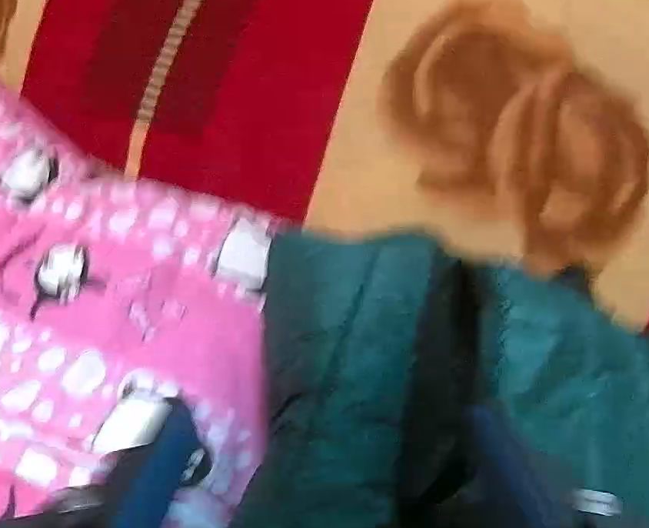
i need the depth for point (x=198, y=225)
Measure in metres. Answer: 0.284 m
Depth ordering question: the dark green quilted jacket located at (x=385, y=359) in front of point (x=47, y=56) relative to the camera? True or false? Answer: true
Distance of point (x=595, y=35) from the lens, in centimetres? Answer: 26.0 cm
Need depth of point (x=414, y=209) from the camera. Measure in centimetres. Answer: 30.1 cm
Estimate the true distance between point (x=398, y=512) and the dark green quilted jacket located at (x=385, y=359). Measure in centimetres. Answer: 6.0 cm
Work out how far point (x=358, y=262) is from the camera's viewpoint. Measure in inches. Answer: 8.5 in
